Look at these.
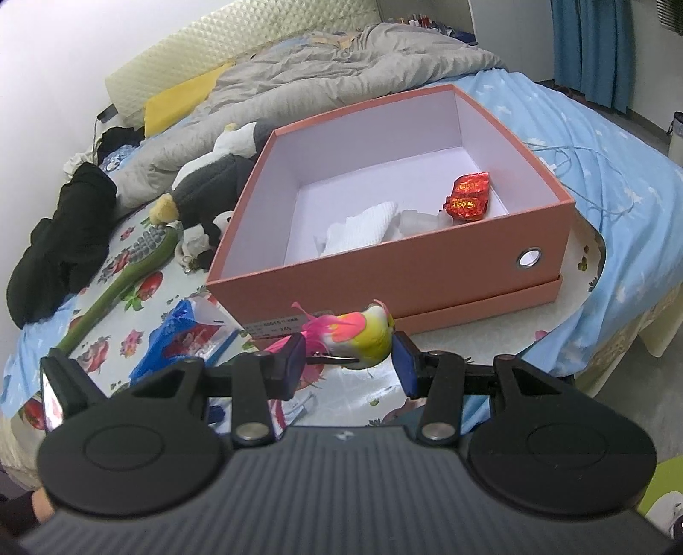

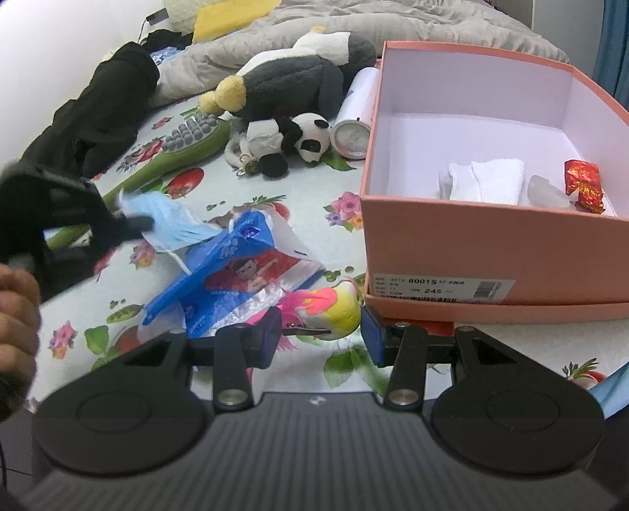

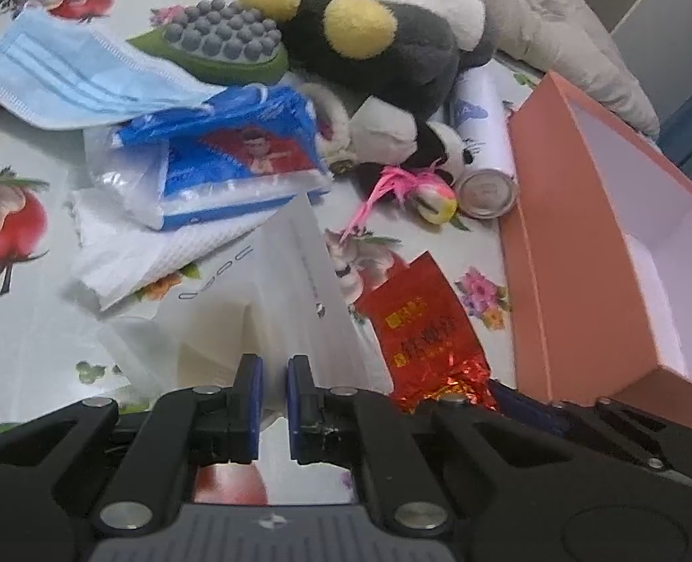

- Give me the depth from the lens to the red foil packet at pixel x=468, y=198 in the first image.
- 36.5 centimeters
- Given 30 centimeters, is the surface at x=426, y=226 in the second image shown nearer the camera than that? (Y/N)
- Y
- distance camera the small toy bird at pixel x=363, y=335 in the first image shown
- 14.9 centimeters
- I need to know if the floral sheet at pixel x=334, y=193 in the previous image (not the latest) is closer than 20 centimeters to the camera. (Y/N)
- N
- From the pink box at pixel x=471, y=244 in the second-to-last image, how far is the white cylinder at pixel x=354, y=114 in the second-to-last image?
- 24.3 centimeters
